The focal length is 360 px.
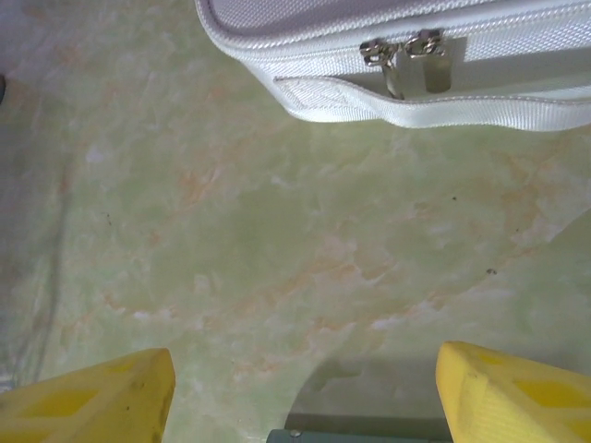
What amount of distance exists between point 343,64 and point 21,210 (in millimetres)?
344

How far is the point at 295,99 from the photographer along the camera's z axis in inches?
7.62

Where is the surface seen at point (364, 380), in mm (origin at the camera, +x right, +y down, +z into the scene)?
(36, 88, 197)

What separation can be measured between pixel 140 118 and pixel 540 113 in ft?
0.90

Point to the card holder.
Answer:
(360, 437)

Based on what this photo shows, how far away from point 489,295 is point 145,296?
22.8 centimetres

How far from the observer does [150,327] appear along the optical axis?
0.852ft

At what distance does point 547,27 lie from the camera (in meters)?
0.12

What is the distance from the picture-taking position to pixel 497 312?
0.582 feet

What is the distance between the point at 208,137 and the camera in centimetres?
26.3

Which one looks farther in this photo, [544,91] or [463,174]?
[463,174]

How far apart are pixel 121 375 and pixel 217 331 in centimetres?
16.8

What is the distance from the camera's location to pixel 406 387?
18.9 centimetres

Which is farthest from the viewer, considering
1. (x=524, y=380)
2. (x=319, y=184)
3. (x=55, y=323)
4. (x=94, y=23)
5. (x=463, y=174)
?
(x=94, y=23)

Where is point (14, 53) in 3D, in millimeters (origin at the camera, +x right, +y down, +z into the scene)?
(-304, -180, 381)

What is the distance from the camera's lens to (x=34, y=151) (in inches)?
13.55

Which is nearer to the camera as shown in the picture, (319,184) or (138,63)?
(319,184)

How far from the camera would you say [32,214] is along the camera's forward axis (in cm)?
33.2
